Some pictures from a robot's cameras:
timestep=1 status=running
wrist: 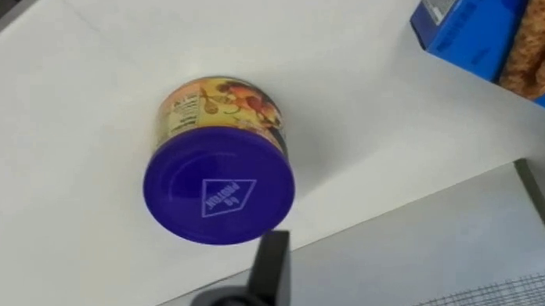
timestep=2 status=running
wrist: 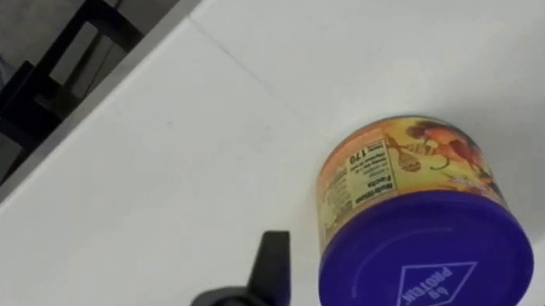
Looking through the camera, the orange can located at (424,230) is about 0.211 metres away.
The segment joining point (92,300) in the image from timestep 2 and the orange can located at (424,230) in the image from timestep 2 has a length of 0.199 metres.
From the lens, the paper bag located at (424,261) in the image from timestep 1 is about 0.388 metres away.
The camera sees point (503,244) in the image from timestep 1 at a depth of 0.371 metres.
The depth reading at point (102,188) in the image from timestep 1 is 0.418 metres.
